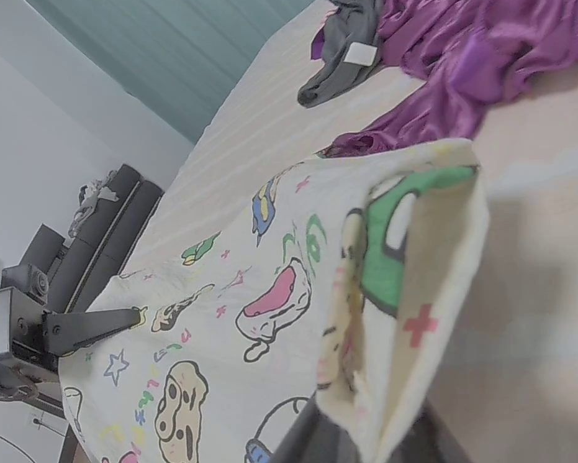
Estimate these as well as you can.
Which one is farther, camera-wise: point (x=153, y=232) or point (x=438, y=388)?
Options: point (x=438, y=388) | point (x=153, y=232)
point (x=153, y=232)
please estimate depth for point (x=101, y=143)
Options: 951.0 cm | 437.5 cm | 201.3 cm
201.3 cm
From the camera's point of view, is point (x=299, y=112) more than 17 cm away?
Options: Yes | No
Yes
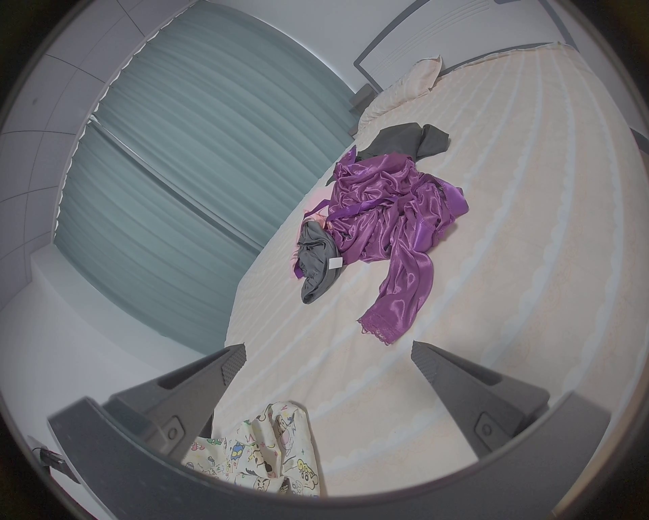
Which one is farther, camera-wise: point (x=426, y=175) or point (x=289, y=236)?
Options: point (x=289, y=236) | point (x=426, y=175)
point (x=289, y=236)
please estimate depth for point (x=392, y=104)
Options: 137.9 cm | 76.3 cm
76.3 cm
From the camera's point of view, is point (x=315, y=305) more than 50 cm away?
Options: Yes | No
No
